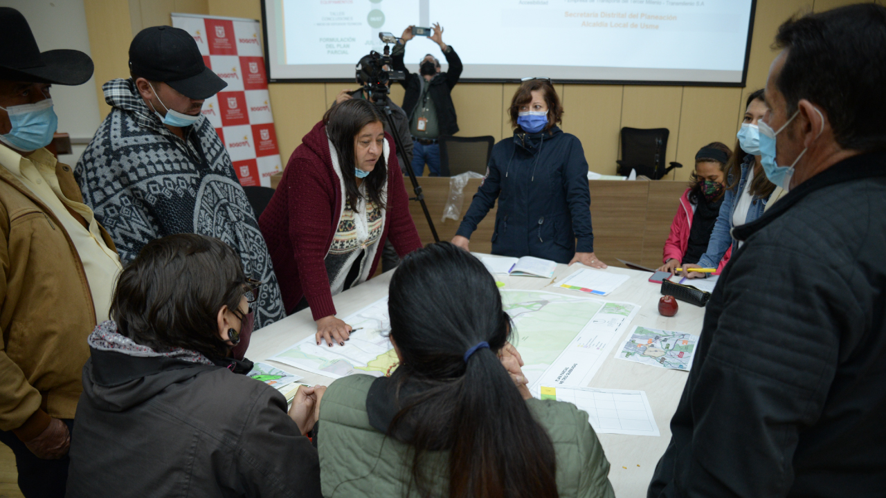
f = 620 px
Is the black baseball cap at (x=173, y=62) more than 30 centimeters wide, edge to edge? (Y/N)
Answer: N.
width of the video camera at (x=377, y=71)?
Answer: Roughly 22 centimeters.
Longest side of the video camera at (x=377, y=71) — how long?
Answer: Roughly 31 centimeters.
